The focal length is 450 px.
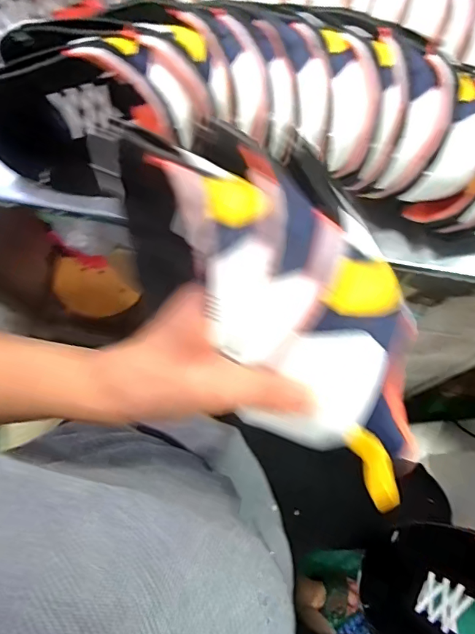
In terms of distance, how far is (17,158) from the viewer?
510mm

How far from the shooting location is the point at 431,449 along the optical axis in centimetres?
106.0

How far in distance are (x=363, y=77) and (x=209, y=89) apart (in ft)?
0.453

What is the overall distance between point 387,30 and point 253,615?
1.480 ft

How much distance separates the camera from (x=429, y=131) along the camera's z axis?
0.390 m

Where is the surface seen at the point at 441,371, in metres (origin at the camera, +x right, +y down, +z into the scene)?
(0.404, 0.108, 0.853)

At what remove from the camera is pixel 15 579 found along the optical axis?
0.178m

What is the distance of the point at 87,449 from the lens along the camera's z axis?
37.6 cm

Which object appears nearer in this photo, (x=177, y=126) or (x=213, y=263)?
(x=213, y=263)

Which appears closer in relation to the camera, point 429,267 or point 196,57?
point 196,57

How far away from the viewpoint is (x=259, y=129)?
16.70 inches

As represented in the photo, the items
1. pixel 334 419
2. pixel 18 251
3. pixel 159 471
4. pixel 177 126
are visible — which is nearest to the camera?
pixel 334 419

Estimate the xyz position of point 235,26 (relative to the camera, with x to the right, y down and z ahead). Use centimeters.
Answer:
(0.1, -26.2, 40.7)

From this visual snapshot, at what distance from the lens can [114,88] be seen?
1.587ft

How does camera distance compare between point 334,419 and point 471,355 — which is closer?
point 334,419

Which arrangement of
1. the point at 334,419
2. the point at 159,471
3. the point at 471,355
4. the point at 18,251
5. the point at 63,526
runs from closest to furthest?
1. the point at 63,526
2. the point at 334,419
3. the point at 159,471
4. the point at 471,355
5. the point at 18,251

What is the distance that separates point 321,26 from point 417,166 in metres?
0.151

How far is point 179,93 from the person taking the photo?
1.329 feet

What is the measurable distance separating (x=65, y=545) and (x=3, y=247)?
0.910m

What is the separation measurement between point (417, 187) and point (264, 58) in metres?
0.183

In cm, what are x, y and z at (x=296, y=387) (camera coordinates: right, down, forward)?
(3.2, 3.7, 23.8)

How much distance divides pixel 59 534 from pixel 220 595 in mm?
84

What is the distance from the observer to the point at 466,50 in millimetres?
436
